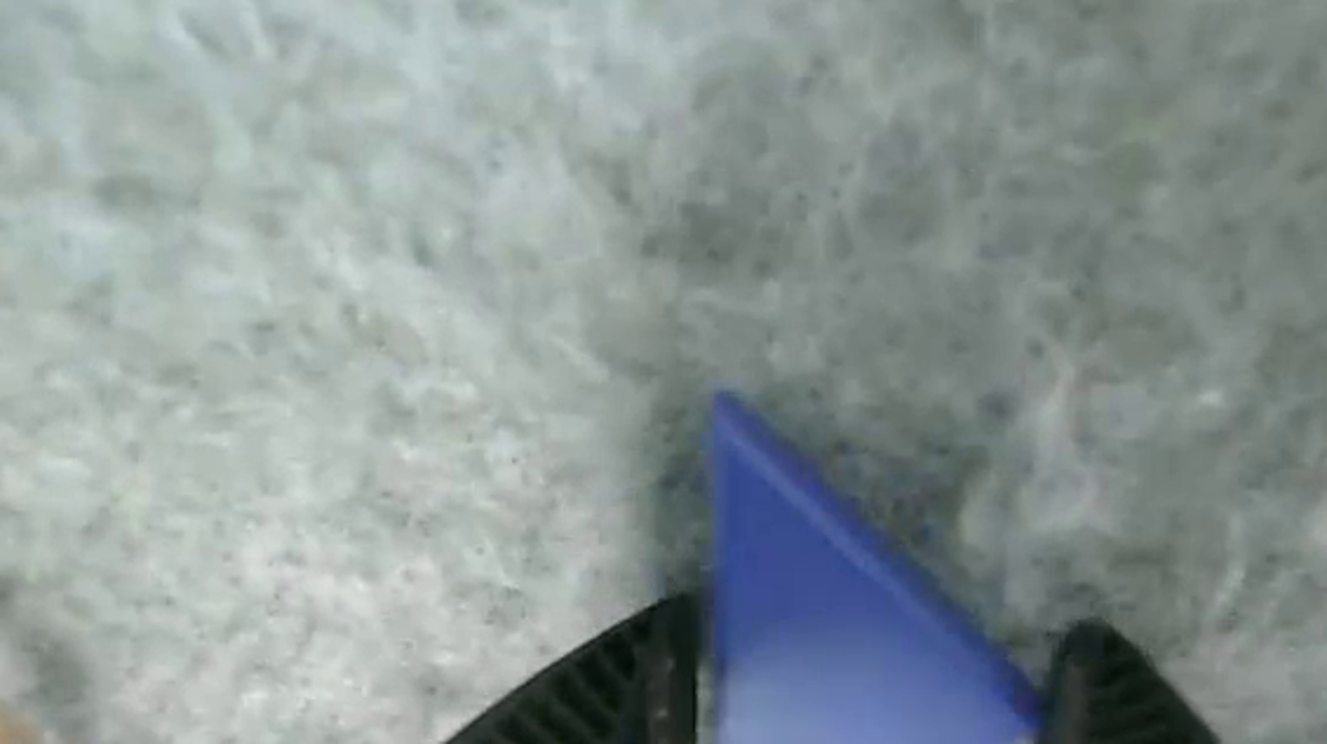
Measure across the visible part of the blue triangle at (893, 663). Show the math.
Actual size ≈ 3.3 cm
Endpoints: (715, 665), (1013, 662)
Apparent size = √((1013 - 715)² + (665 - 662)²) = 298 px
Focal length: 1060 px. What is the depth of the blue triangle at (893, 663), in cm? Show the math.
Distance from the camera = focal length × actual size / apparent size = 1060 × 3.3 / 298 = 11.7 cm
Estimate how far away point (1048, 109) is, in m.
0.097
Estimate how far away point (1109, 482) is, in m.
0.112
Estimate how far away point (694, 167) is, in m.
0.100
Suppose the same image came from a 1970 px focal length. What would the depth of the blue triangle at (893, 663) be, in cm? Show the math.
Distance from the camera = focal length × actual size / apparent size = 1970 × 3.3 / 298 = 21.8 cm
